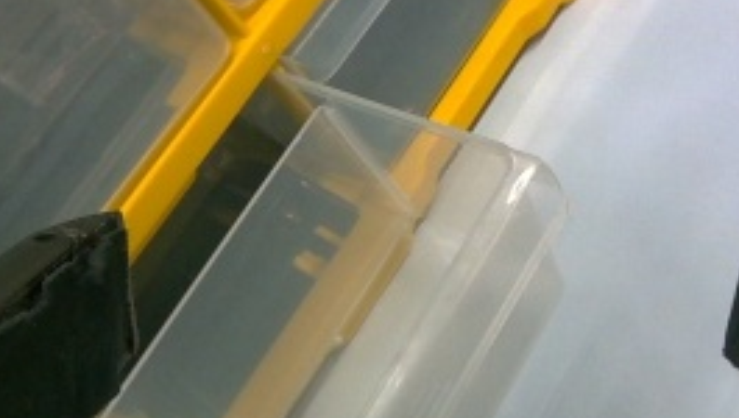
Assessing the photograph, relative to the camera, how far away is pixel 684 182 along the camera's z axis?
22.2 centimetres

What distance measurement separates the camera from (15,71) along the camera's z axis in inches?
5.48

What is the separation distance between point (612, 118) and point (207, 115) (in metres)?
0.164

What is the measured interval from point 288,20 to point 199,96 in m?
0.036

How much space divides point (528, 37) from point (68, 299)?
0.245m

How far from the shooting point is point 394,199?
228mm

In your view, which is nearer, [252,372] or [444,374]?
[444,374]

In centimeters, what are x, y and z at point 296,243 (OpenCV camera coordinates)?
(-2.4, 1.2, 20.0)

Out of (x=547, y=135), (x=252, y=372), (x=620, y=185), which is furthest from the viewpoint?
(x=547, y=135)

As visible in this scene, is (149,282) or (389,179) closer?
(149,282)

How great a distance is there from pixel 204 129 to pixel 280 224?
37 mm

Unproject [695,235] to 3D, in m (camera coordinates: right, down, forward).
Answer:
(0.115, 0.009, 0.211)

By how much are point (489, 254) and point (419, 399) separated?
0.034 metres

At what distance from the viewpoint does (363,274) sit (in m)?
0.237

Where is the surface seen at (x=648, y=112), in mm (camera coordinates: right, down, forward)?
(112, -39, 242)

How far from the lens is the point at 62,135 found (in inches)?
5.96

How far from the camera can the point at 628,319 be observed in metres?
0.208

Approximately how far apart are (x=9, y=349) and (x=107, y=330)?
0.059 feet

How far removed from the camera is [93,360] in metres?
0.077

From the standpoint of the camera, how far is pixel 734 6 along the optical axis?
24.7cm

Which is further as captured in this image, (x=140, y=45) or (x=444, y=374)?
(x=140, y=45)

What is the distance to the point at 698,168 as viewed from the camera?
222 mm

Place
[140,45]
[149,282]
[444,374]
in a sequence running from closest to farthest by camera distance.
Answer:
[444,374], [140,45], [149,282]
